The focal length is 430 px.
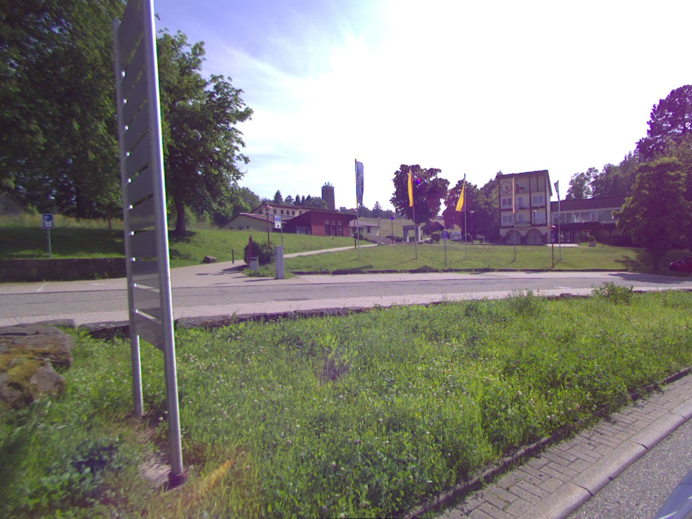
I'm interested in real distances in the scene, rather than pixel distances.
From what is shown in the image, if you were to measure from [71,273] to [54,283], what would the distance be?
73.8 inches

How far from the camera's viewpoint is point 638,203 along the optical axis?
34986 mm

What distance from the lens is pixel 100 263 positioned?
20.2 meters

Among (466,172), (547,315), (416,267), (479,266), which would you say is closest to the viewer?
(547,315)

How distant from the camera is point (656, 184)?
35518 mm

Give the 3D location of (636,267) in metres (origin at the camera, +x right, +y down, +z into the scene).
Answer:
(25.05, 0.71, 36.06)

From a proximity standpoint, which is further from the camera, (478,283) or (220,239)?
(220,239)

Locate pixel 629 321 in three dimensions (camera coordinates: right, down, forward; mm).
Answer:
(5078, 1064, 7517)

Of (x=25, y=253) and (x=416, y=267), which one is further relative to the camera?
(x=416, y=267)

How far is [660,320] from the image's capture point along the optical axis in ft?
23.9

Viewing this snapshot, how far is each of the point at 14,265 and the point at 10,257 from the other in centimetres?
32

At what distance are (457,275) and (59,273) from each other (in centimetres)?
2061

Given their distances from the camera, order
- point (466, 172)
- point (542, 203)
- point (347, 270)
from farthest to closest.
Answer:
point (542, 203)
point (466, 172)
point (347, 270)

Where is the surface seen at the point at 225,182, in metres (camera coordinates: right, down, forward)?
(-8.61, -5.28, 31.01)

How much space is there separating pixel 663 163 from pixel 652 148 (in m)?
30.4

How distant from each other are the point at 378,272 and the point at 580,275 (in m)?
13.7

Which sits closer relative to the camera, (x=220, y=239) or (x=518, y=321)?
(x=518, y=321)

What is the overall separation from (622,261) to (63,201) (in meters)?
72.5

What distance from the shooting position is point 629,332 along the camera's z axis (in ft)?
20.9

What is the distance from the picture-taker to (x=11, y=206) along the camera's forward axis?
49811 mm

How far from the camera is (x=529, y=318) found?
22.6 feet

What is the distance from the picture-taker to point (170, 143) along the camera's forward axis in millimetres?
2294

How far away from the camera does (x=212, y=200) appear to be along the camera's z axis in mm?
28477
